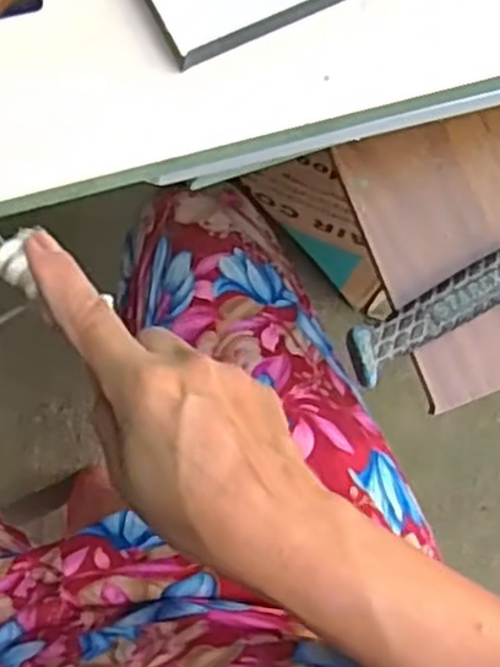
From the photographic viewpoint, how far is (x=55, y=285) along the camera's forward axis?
0.347 m

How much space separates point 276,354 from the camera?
496mm

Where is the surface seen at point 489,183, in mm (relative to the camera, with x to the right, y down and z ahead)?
(143, -88, 485)

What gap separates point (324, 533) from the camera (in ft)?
1.053

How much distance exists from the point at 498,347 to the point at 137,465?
242 mm

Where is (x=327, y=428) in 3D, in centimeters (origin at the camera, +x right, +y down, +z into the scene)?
(4.6, 5.6, 47.8)

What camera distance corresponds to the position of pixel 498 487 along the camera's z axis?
102.5 cm

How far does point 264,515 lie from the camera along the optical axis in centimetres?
31.7

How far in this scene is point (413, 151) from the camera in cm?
48.2

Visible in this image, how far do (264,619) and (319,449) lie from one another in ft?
0.374

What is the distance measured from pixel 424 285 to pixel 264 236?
0.489ft

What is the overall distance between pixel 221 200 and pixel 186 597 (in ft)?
0.911

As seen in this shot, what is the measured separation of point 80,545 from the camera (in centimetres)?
45.7

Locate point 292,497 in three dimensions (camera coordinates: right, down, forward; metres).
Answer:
(0.017, 0.065, 0.326)

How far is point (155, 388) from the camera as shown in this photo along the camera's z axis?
0.326m

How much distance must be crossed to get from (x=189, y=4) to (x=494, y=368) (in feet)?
0.831

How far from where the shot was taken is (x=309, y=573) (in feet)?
1.021
